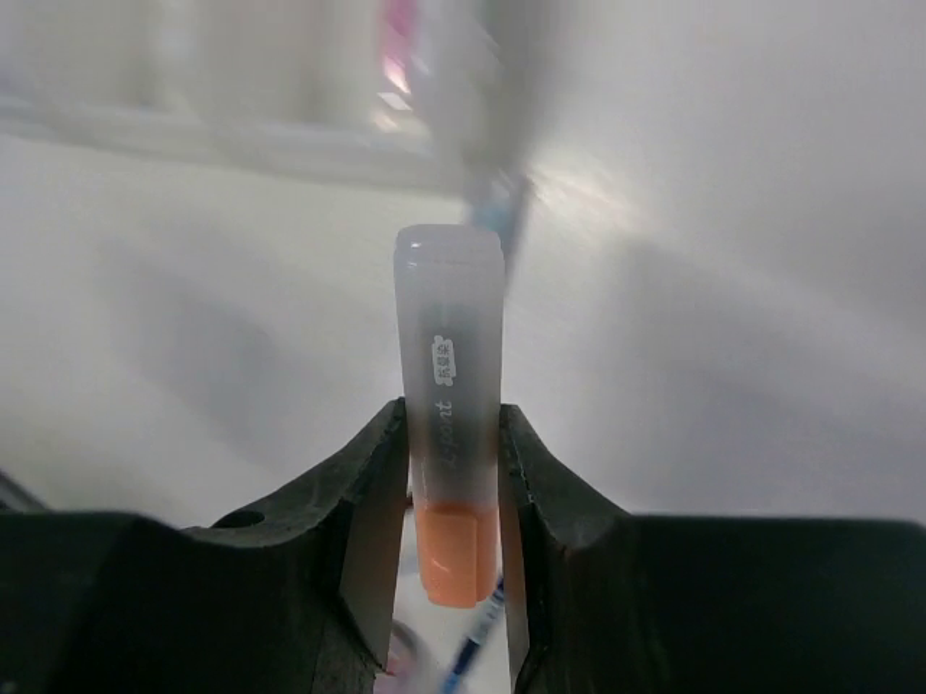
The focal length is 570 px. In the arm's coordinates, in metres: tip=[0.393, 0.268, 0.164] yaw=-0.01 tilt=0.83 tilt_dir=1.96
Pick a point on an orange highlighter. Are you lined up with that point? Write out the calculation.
Orange highlighter: pixel (450, 324)
Spot straight below the gripper: (453, 415)
Offset right in the image ≈ 0.010 m
Offset up in the image ≈ 0.026 m
Image right, in the arm's axes = (cos(yaw), sin(yaw)) = (cos(-0.01), sin(-0.01)) = (1.000, -0.010)
Image up, in the arm's axes = (-sin(yaw), cos(yaw)) = (0.010, 1.000)
Move = offset right * image right + offset up * image up = 0.010 * (1.000, -0.010) + 0.026 * (0.010, 1.000) = (0.010, 0.026) m
Target = tip + move = (0.393, 0.268) + (0.010, 0.026) = (0.403, 0.294) m
Length of the move = sqrt(0.010^2 + 0.026^2) = 0.028 m
Lined up (within 0.02 m)? 0.028 >= 0.02, so no
